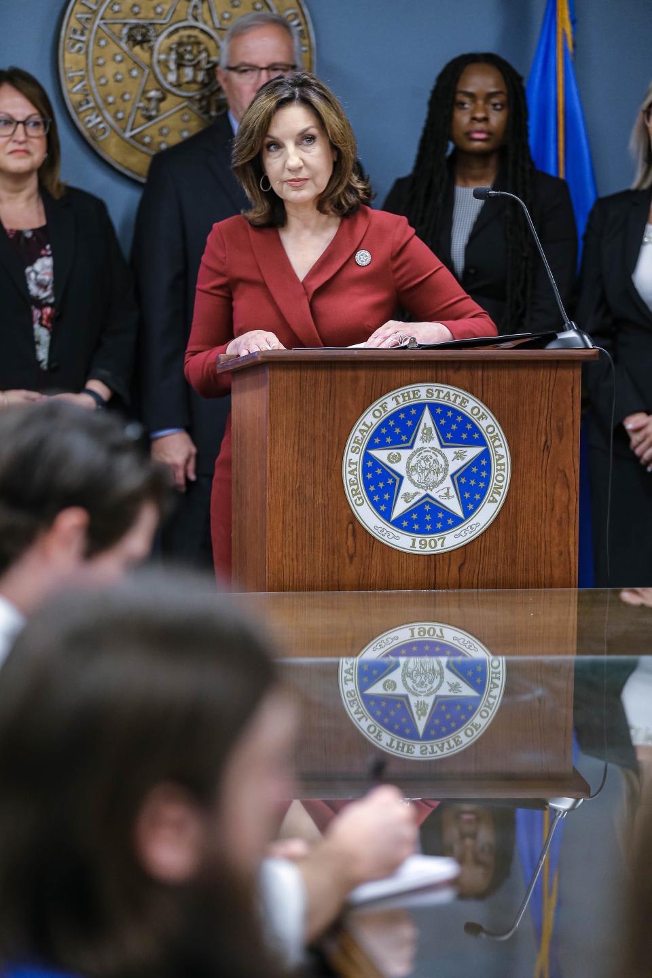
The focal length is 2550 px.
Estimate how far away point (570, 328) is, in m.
4.867
